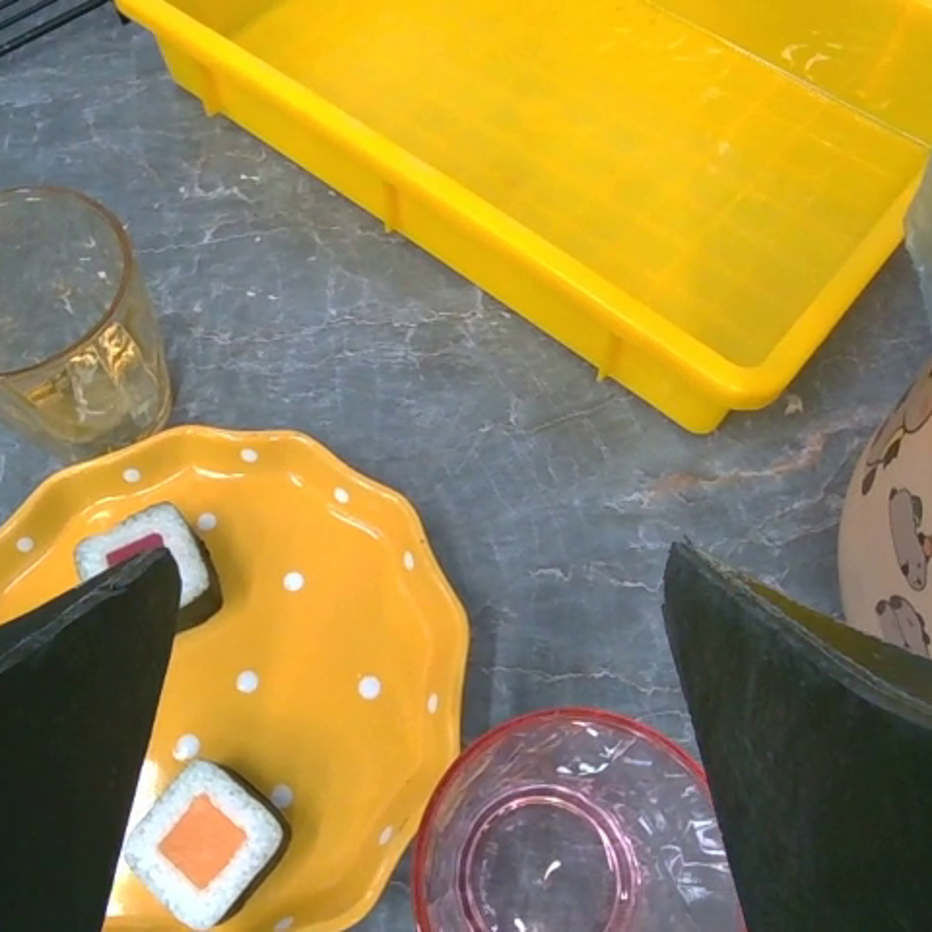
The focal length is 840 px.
Sweeping sideways from the photo's centre, which direction gets you to the edge without ever passing the yellow tray at (x=649, y=156), right or left?
left
Suppose the dotted yellow plate at (x=311, y=698) gets bumped leftward in the photo. Does that move it toward the centre?
no
Dragging the dotted yellow plate at (x=311, y=698) to the right in the image: away from the centre or toward the centre?
toward the centre
